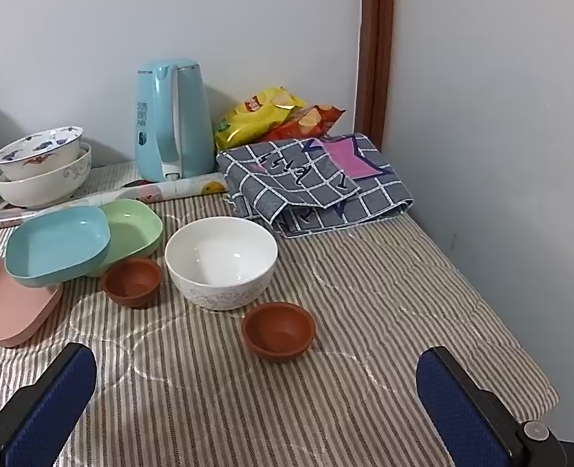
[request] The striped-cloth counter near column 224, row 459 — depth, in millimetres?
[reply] I'd say 268 millimetres.
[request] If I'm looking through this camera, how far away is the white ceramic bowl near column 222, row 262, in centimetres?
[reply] About 44.1 centimetres.
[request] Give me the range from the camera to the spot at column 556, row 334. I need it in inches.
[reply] I'd say 16.7 inches.
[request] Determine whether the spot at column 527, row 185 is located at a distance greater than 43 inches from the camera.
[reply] No.
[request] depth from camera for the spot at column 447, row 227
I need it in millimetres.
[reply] I'd say 664 millimetres.
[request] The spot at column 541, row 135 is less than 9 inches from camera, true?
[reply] No.
